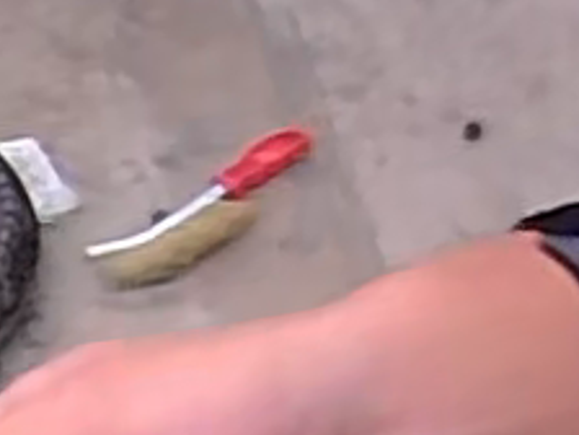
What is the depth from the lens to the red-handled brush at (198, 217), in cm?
120.7
